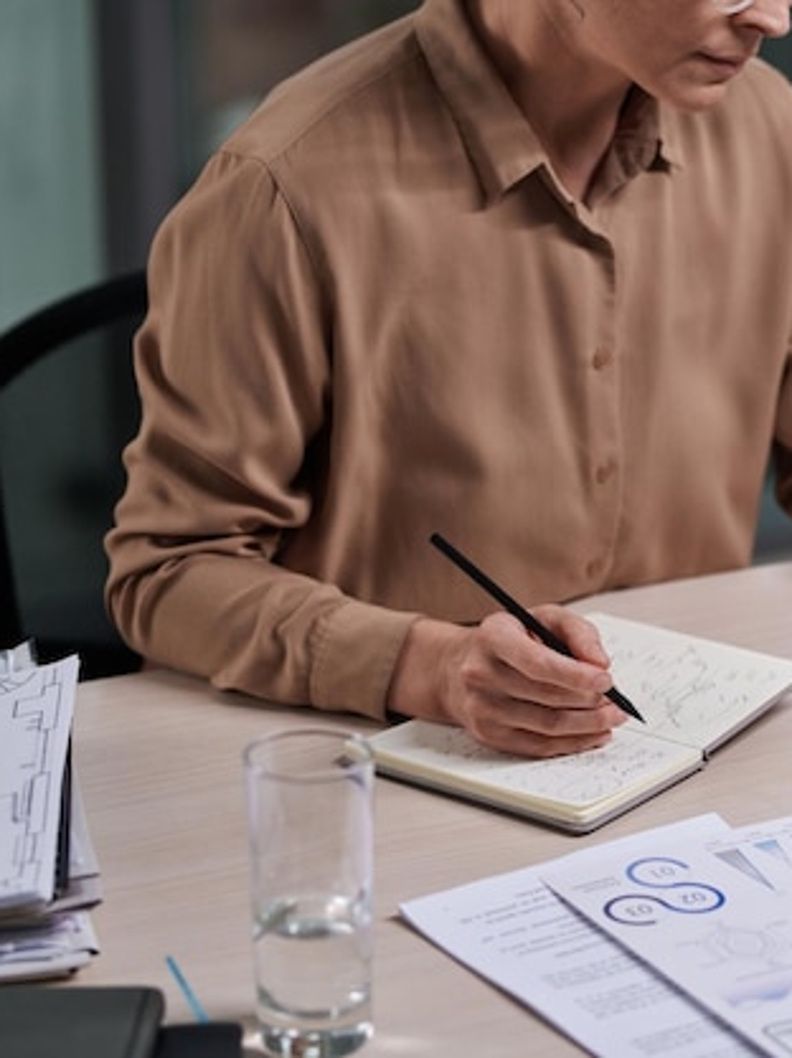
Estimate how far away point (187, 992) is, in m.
1.78
